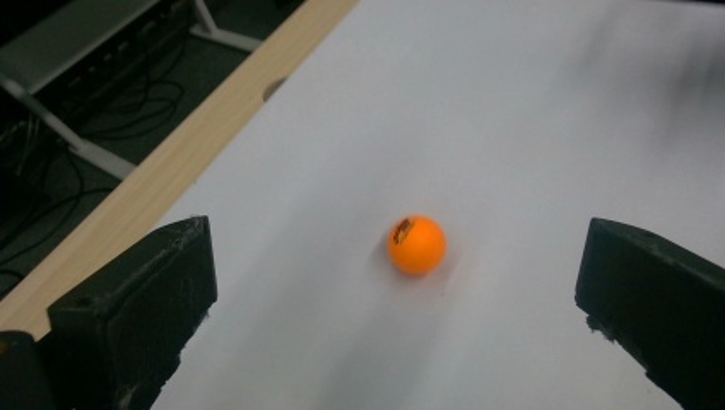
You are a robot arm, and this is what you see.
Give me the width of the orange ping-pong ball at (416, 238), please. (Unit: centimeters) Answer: approx. 4 centimeters
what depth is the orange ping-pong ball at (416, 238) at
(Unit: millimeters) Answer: approx. 246 millimeters
